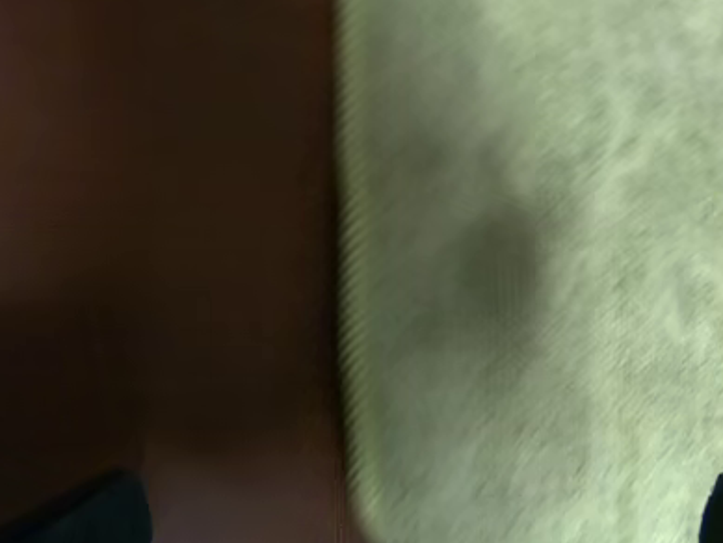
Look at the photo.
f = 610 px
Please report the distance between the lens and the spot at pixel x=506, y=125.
About 14.8cm
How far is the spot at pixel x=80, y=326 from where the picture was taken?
About 10.7cm
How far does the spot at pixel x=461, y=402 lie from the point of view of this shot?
About 14.0cm
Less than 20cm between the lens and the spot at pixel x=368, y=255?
Yes
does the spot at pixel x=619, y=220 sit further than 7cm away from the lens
Yes
